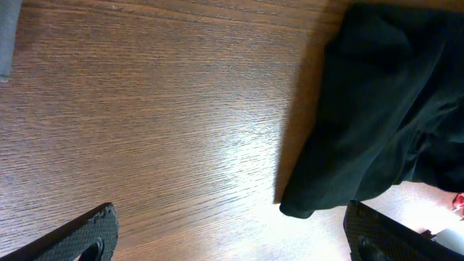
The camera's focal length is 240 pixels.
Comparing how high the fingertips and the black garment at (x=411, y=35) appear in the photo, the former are lower.
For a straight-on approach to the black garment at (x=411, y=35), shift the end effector 0.154 m to the right and 0.058 m up.
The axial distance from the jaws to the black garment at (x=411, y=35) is 0.146 m.
